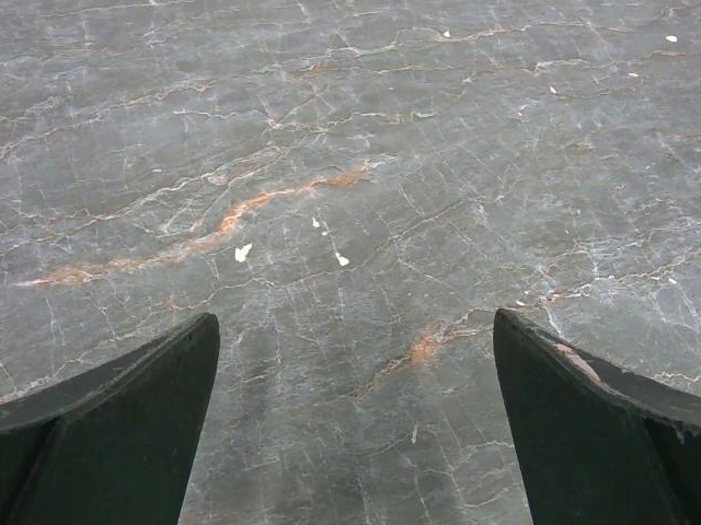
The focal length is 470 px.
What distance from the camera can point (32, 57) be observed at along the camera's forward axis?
11.40 inches

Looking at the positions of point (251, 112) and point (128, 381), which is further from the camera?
point (251, 112)

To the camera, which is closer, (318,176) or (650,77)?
(318,176)

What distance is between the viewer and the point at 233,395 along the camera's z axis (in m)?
0.194

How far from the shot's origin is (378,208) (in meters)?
0.242

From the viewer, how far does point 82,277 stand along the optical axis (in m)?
0.218

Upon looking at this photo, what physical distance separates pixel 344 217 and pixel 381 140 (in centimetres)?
5.6

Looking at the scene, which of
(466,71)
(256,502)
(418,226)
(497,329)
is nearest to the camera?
(497,329)

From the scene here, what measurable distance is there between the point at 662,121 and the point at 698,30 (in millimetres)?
108

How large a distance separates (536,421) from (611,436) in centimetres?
3.5

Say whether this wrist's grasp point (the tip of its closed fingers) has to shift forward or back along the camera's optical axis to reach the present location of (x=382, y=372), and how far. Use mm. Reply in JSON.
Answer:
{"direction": "forward", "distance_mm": 51}

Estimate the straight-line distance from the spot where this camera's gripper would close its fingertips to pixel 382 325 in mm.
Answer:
63

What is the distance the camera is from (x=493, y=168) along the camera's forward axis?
0.843 feet

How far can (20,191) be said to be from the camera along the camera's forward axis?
0.240 metres

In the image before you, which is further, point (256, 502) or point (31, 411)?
point (256, 502)

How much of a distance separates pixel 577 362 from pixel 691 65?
0.310 m

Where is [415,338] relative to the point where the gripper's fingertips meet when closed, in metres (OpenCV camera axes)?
(0.027, 0.014, 0.059)

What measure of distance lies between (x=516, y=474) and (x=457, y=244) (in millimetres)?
105

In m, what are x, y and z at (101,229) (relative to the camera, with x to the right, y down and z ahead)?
(-0.120, -0.016, 0.231)

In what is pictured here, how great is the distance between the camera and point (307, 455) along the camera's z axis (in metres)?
0.184

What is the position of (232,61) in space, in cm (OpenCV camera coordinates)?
(-7.2, -12.4, 29.3)

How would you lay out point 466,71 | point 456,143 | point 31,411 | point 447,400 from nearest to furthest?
point 31,411 < point 447,400 < point 456,143 < point 466,71

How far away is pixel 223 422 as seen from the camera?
0.620ft

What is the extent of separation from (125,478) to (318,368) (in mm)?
114

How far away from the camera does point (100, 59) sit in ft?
0.952

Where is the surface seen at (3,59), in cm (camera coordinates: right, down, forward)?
(-20.8, -12.2, 28.7)

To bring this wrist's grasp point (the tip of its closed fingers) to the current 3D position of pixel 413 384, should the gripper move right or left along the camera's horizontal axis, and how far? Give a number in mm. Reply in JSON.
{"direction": "right", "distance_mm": 25}
